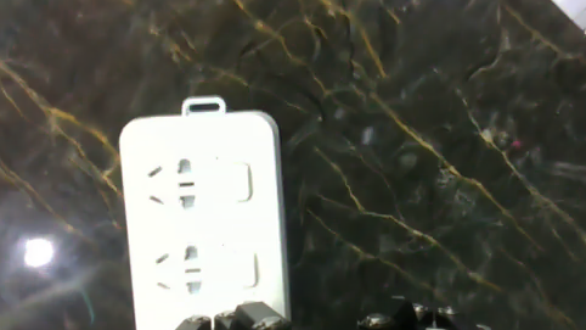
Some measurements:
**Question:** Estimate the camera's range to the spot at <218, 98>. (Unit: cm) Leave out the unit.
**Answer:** 28.8

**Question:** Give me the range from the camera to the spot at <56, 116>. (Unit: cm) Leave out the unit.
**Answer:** 29.8

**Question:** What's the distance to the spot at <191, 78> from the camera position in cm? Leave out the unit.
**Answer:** 29.1

